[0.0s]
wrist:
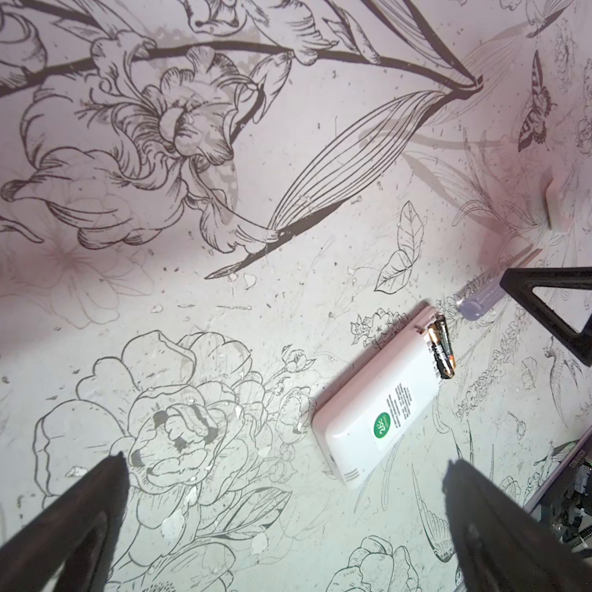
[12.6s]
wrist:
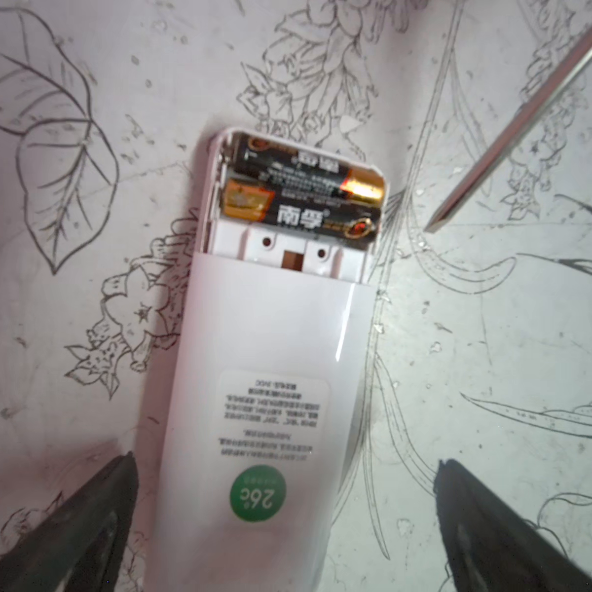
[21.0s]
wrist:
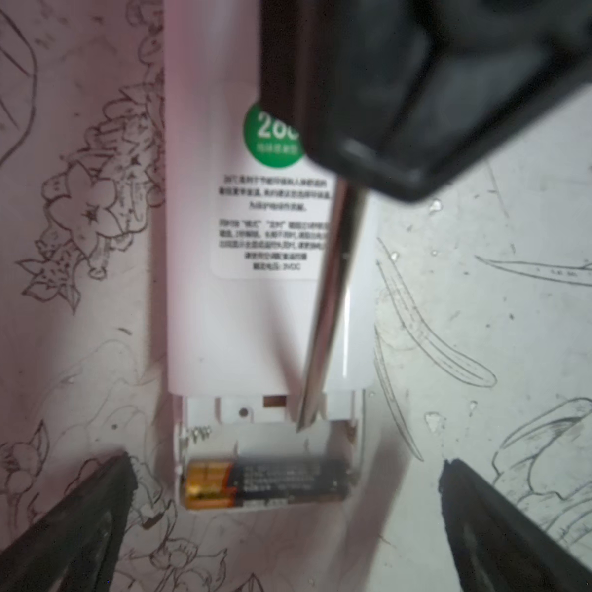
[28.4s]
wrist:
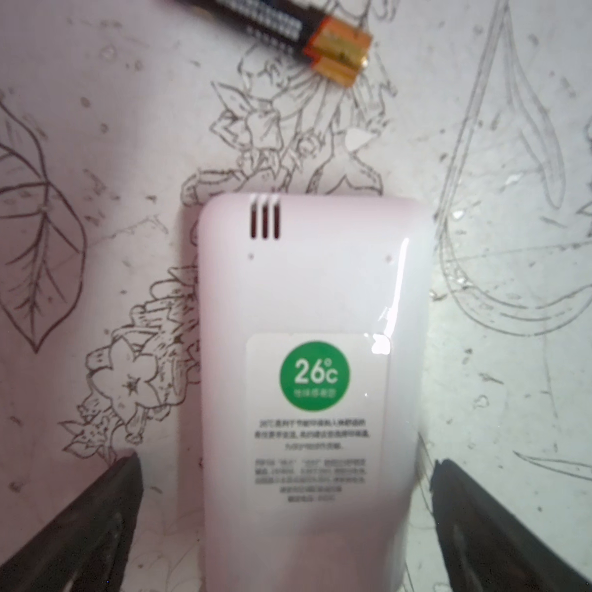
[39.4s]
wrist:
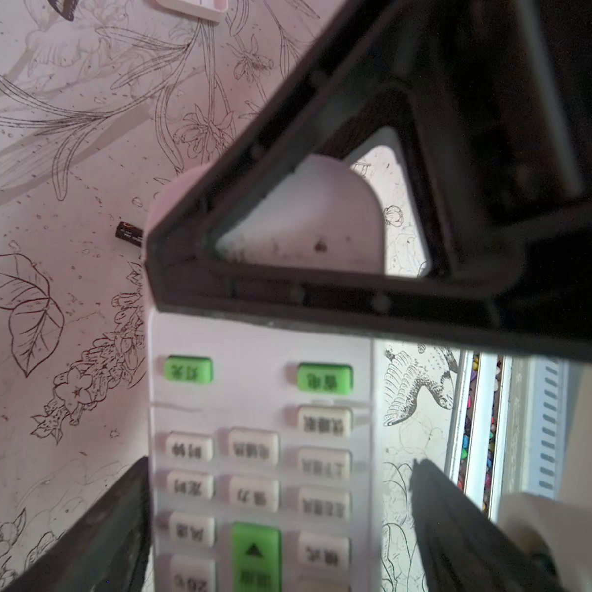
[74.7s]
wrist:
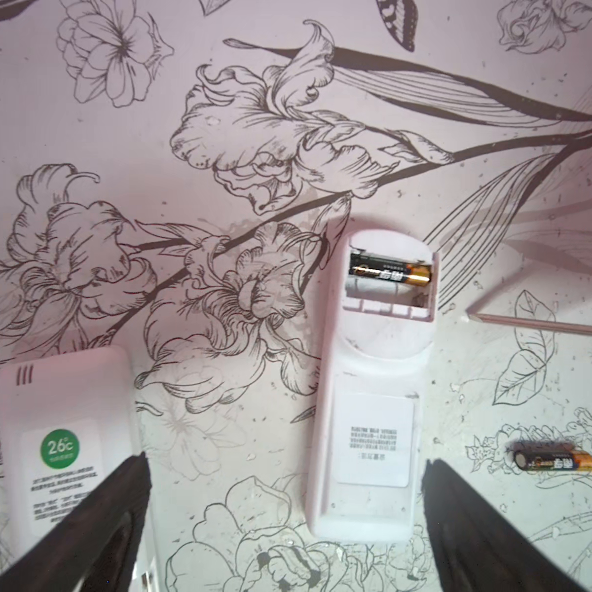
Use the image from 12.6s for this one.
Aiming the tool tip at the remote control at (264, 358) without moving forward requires 4 millimetres to the left and 32 millimetres up.
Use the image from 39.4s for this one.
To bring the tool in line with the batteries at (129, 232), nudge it left.
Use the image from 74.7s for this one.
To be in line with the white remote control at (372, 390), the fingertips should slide 47 millimetres to the right.
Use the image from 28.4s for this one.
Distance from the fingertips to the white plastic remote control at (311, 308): 52 millimetres.
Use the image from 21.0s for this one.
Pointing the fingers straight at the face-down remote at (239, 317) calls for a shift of 10 millimetres to the left and 46 millimetres up.
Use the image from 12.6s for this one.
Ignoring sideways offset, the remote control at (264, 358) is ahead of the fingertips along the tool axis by 11 millimetres.
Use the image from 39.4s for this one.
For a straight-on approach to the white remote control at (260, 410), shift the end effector 5 millimetres to the left and 31 millimetres up.
